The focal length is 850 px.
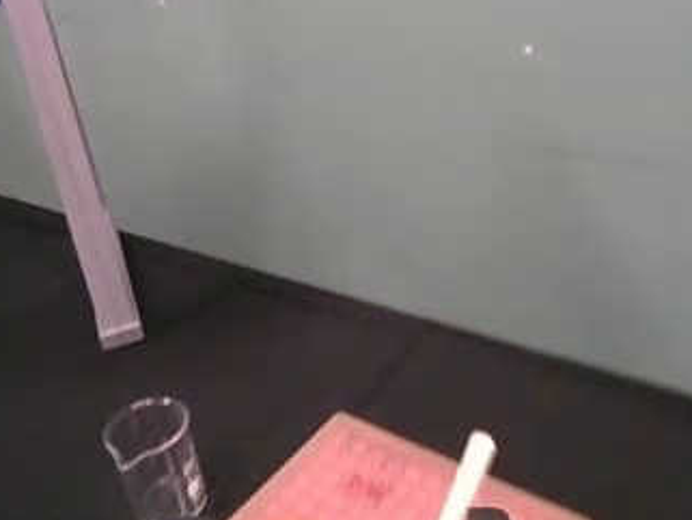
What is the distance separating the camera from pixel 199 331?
52.3 centimetres

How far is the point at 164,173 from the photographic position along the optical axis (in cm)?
102.7

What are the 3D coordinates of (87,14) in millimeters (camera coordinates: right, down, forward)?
(-298, -284, 956)

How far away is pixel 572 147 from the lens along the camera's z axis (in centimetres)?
70.7

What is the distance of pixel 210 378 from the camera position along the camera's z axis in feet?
1.583

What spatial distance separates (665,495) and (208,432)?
222mm

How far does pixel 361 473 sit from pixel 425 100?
1.599 feet

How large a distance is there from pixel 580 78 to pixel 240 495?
1.428 ft

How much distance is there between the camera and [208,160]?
38.21 inches

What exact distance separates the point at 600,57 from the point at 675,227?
0.499 ft

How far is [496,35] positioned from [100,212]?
366 mm

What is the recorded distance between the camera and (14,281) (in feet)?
1.969

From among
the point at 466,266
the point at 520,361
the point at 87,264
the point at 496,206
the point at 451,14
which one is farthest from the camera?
the point at 466,266

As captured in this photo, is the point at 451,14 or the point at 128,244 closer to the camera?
the point at 128,244

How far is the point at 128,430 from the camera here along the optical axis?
1.284ft

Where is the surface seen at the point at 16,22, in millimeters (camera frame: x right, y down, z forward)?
(-180, -130, 449)

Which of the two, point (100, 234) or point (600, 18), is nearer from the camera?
point (100, 234)

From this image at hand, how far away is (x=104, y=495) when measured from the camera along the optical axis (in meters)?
0.416

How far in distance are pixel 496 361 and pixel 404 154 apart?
37.7 cm

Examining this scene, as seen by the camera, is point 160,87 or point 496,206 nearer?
point 496,206

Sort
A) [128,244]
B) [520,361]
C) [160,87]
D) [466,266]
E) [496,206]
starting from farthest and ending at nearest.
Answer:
[160,87], [466,266], [496,206], [128,244], [520,361]

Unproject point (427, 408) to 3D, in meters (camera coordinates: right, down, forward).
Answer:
(0.041, 0.076, 0.442)

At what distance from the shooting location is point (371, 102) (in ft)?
2.614
